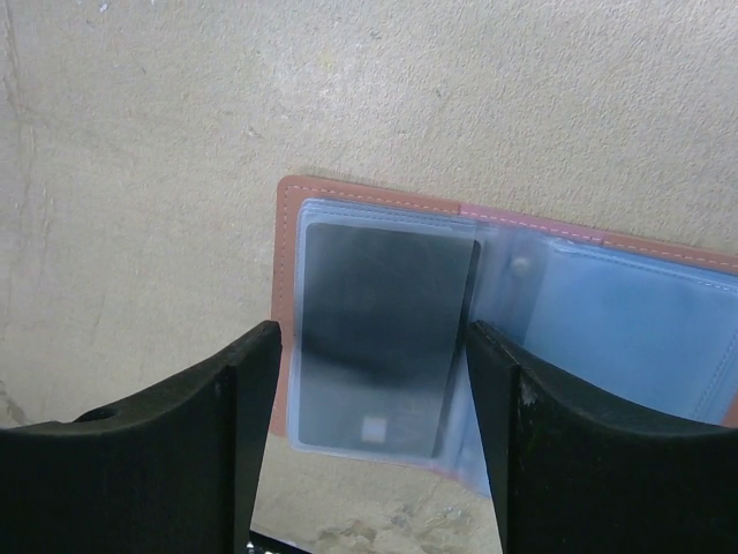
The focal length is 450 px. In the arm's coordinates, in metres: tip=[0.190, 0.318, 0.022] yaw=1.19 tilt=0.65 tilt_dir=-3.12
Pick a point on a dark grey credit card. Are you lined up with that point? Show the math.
Dark grey credit card: pixel (385, 293)
Spot straight below the gripper: (376, 327)
Offset right in the image ≈ 0.002 m
Offset up in the image ≈ 0.013 m
Image right, in the arm's axes = (cos(yaw), sin(yaw)) = (cos(1.19), sin(1.19)) = (0.372, 0.928)
Image up, in the arm's axes = (-sin(yaw), cos(yaw)) = (-0.928, 0.372)
Move = offset right × image right + offset up × image up = 0.002 × (0.372, 0.928) + 0.013 × (-0.928, 0.372) = (-0.011, 0.007) m
New position = tip + move = (0.190, 0.318) + (-0.011, 0.007) = (0.179, 0.325) m
Length of the move = √((-0.011)² + 0.007²) = 0.013 m
Lined up (within 0.02 m)? 0.013 < 0.02, so yes
